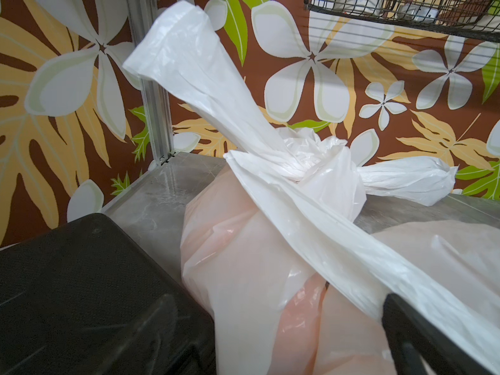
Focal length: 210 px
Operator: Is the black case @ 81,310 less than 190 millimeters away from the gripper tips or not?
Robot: yes
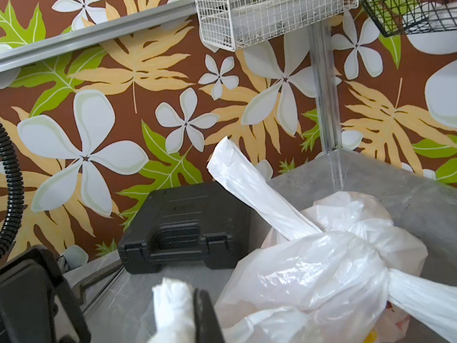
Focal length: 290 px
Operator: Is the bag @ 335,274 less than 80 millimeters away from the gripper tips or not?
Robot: no
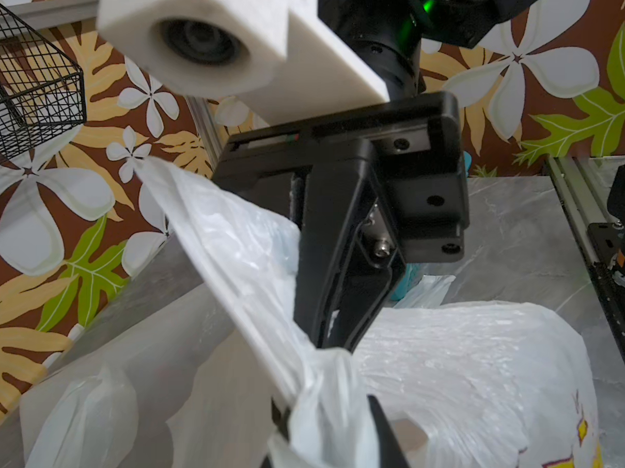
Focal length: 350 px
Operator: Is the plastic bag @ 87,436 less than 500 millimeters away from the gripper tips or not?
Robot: yes
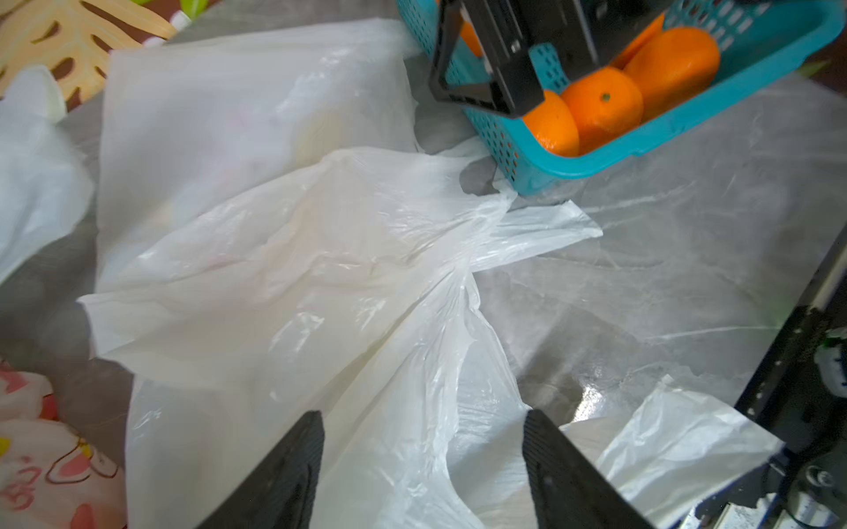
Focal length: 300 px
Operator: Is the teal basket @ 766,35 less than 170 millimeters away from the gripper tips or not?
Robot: no
